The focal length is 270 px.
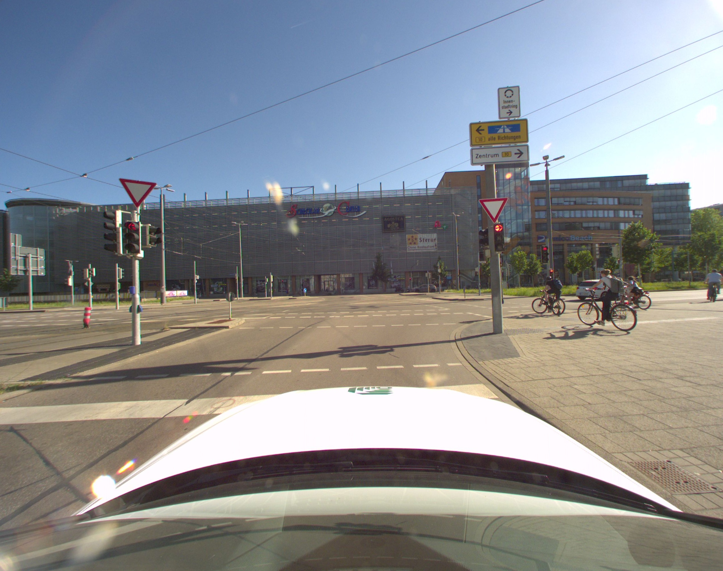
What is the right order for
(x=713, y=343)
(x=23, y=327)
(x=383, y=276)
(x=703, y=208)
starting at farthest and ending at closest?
(x=703, y=208) > (x=383, y=276) > (x=23, y=327) > (x=713, y=343)

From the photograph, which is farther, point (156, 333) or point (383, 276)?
point (383, 276)

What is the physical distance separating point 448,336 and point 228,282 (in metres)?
67.2

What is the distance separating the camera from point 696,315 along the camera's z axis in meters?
9.06

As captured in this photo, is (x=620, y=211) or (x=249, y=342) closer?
(x=249, y=342)

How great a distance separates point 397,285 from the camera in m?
63.0

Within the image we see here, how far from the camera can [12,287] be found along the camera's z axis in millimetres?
56780

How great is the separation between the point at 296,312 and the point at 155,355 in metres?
9.03

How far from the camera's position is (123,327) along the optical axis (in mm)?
10652

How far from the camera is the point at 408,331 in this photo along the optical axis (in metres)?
8.92

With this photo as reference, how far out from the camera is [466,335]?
786cm

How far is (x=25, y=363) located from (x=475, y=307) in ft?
57.0

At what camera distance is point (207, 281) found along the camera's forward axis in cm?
6536

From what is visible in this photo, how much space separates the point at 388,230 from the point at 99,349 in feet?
192

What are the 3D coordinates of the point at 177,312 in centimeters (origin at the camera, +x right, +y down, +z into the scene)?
(-1230, 185, 1758)

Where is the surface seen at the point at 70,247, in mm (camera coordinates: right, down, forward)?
(-75500, -9208, 68939)

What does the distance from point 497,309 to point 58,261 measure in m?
98.4

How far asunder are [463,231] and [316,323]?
190 ft

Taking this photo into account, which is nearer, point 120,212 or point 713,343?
point 713,343

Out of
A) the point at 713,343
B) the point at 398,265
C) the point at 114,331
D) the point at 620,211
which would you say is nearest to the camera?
the point at 713,343

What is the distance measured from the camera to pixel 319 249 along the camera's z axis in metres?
63.5

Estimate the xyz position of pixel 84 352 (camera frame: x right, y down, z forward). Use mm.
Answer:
(-6619, 1585, 6344)

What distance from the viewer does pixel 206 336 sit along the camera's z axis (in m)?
8.35
